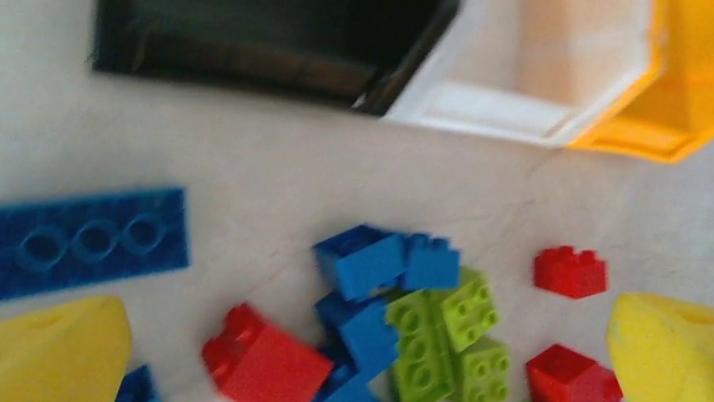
Input: Within the frame, could more equal-width items be lined up side by side to the right of the flat blue plate at column 85, row 240 than to its left?
Output: yes
Input: Turning the image 90 degrees clockwise, in which half would the flat blue plate at column 85, row 240 land, top or bottom?
Output: top
